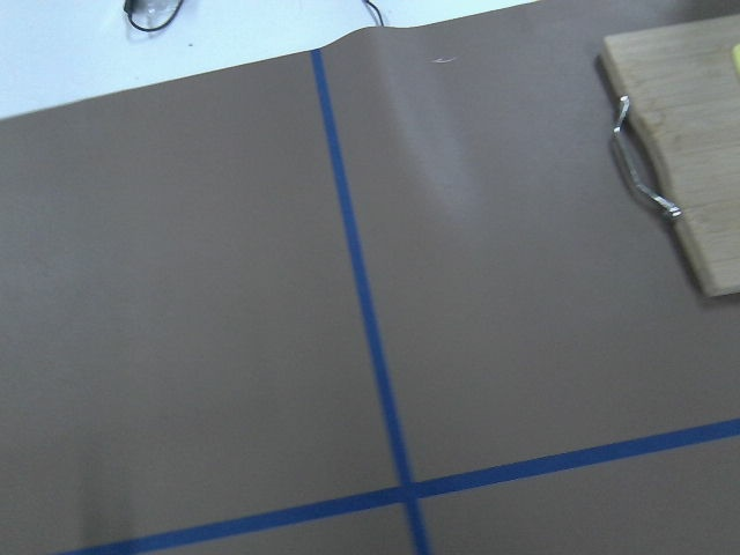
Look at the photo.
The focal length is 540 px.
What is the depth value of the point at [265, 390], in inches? 15.6 in
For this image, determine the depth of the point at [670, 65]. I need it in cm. 40.2 cm
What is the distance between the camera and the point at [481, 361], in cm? 39.9 cm
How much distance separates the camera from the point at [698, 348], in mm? 364 mm
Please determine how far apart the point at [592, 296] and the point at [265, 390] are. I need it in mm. 252 mm
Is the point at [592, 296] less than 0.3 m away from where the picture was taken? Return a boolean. False
